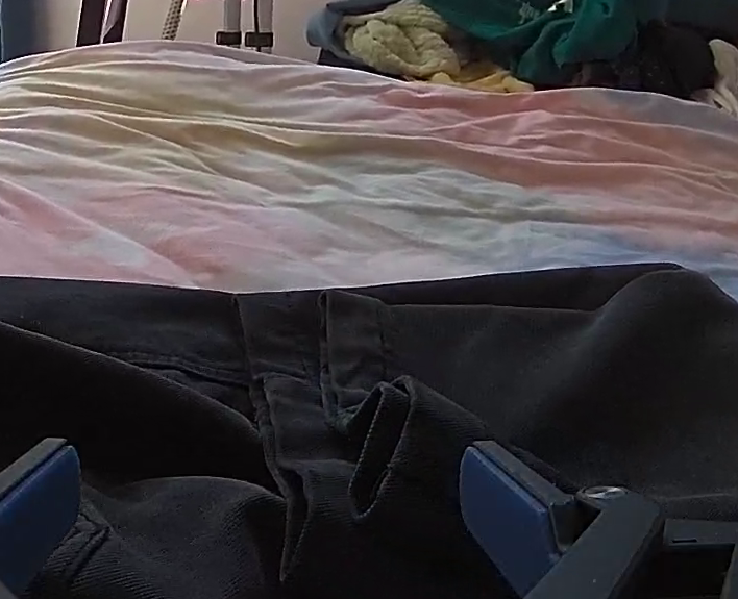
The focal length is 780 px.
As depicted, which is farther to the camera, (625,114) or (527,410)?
(625,114)

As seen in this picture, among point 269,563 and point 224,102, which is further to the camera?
point 224,102

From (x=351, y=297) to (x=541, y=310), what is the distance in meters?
0.104

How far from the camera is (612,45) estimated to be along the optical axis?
1578 millimetres

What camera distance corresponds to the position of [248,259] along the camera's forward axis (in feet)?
1.624

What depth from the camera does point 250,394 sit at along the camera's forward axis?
13.77 inches

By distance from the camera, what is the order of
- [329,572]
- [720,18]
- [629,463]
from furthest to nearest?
[720,18] → [629,463] → [329,572]

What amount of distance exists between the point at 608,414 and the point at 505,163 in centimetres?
42.6

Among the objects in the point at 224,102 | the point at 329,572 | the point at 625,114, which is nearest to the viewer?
the point at 329,572

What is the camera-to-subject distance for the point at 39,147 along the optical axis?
2.006ft

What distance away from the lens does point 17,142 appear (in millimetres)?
608

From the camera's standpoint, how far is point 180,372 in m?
0.350

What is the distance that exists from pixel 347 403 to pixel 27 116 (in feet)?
1.597

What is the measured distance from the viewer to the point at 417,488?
0.734 ft

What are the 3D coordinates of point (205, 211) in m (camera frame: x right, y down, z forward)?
(-0.116, -0.063, 0.548)

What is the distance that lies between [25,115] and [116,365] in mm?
455

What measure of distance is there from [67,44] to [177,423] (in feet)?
6.229

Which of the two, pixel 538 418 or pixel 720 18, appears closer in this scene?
pixel 538 418

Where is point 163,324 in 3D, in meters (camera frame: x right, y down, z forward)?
(-0.102, 0.013, 0.377)

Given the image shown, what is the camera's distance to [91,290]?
0.386 meters

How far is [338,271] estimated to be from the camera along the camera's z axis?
0.509 meters

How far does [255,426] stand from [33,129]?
455mm

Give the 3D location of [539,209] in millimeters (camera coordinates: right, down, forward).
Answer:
(147, -76, 658)
